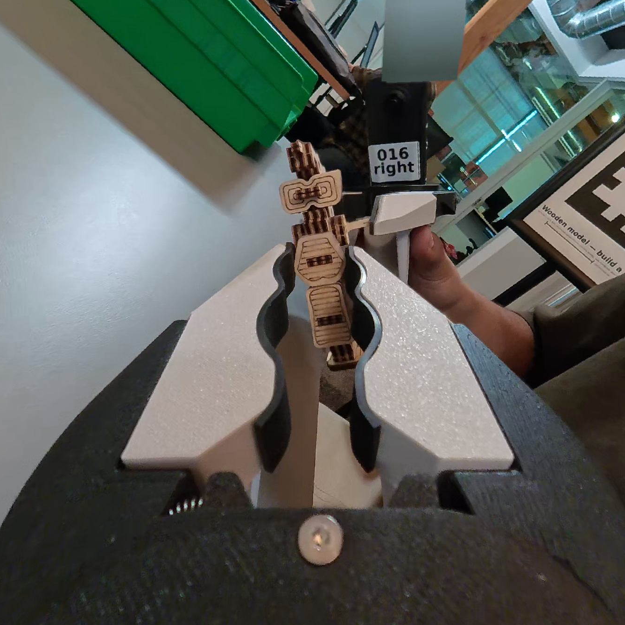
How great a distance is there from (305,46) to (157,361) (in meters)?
1.670

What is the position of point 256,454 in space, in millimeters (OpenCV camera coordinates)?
(-10, 26, 72)

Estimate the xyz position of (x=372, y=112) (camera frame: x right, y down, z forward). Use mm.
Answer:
(45, -150, 267)

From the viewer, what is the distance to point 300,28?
137.6cm

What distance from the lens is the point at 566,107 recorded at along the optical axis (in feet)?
13.594

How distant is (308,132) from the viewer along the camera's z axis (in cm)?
200.2

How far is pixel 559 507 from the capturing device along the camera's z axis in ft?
0.192

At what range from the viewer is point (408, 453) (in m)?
0.069

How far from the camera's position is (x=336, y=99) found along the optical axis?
1600mm

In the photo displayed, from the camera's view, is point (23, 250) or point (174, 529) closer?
point (174, 529)

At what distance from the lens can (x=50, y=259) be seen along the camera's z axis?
16.2 cm

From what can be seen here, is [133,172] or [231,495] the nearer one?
[231,495]

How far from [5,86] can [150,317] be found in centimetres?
16.0

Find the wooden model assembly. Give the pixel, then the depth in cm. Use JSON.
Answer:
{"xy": [317, 262], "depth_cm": 13.8}

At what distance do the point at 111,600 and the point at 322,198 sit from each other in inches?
4.75

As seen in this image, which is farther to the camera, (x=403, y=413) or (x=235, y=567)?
(x=403, y=413)

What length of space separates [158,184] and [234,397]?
0.223m

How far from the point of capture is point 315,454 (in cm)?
20.2
